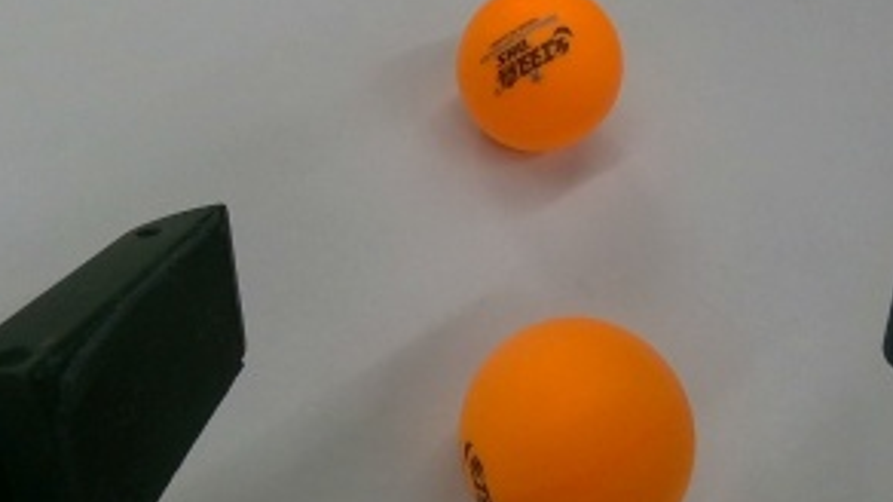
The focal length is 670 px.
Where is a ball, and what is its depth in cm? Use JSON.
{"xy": [576, 414], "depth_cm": 10.2}
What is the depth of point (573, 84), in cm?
14.6
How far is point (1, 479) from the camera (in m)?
0.057
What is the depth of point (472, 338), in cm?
14.4
